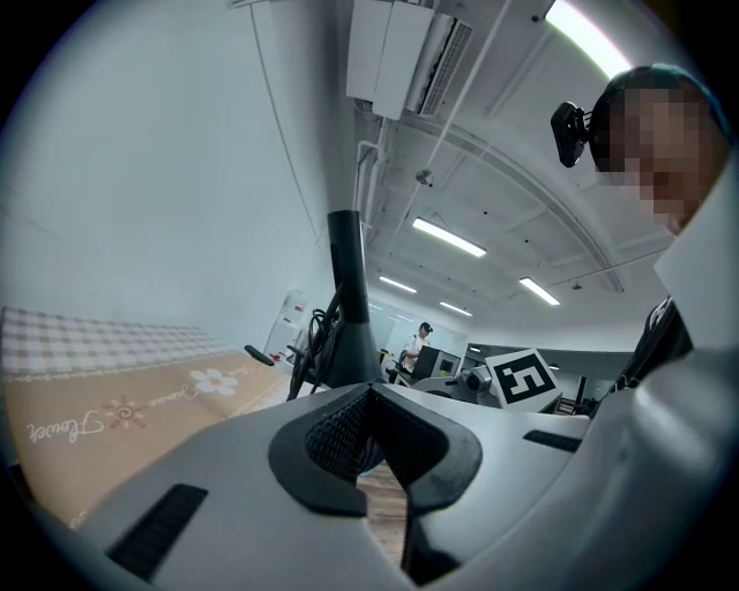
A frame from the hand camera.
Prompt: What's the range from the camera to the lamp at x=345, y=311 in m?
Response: 0.24

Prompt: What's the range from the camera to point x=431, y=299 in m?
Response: 5.77

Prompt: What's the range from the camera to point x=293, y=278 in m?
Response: 2.28

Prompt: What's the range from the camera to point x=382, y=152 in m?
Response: 1.57

